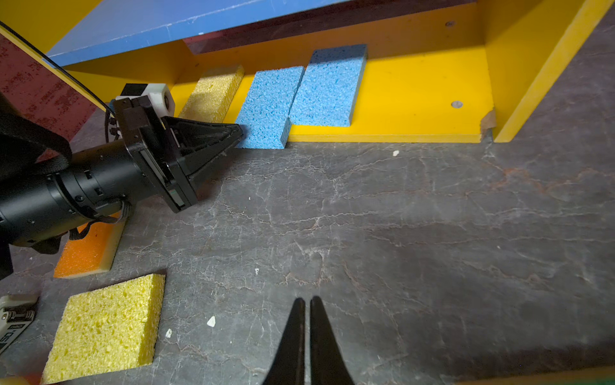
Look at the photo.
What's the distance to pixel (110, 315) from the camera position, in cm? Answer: 22.1 cm.
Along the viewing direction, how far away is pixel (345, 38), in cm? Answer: 31.8 cm.
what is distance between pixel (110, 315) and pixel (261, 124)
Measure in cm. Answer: 24.9 cm.
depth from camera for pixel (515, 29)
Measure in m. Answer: 0.175 m.
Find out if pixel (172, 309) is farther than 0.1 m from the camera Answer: Yes.
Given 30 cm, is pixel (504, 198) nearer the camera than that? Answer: Yes.
